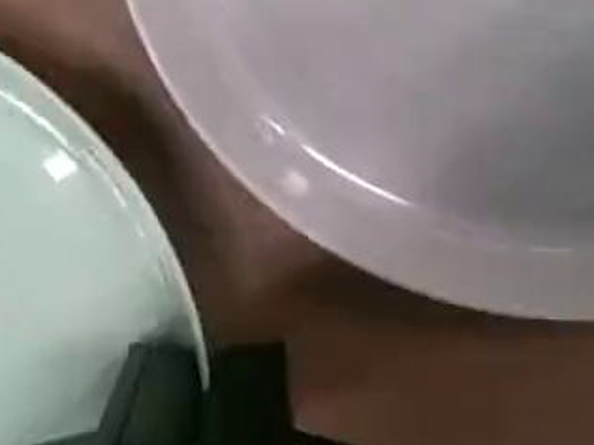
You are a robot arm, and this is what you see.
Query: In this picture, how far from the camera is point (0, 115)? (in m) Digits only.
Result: 0.158
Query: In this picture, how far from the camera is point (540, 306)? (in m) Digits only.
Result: 0.154
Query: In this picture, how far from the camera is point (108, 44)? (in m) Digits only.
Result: 0.163
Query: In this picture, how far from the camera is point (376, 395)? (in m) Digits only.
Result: 0.181
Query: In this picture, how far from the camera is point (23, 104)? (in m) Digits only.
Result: 0.155
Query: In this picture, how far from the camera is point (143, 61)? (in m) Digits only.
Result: 0.163
